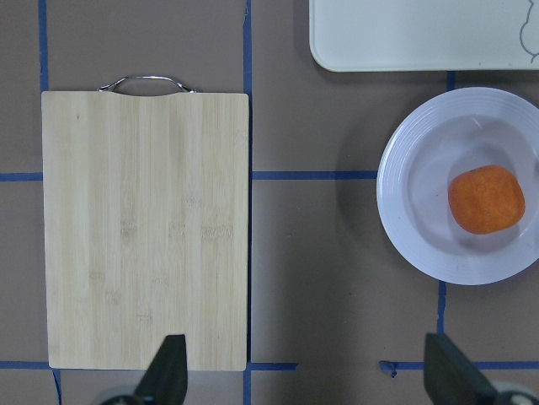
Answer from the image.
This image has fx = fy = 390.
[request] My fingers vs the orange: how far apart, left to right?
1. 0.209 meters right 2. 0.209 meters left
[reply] 1. 0.209 meters right
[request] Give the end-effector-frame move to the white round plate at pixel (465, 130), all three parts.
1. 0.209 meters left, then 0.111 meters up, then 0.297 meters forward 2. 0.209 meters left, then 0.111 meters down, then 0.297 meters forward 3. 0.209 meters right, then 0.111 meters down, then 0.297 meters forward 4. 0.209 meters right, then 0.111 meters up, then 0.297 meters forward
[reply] 4. 0.209 meters right, then 0.111 meters up, then 0.297 meters forward
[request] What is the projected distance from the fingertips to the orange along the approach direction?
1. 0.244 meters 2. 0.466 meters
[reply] 1. 0.244 meters
